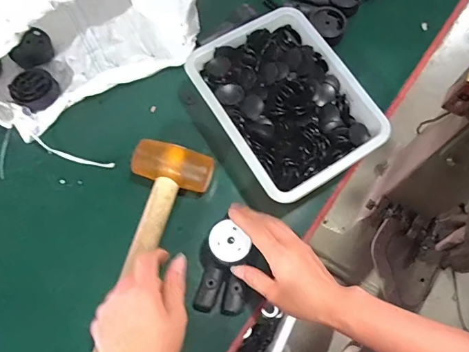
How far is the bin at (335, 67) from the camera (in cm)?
53.6
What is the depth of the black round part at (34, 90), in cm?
53.7
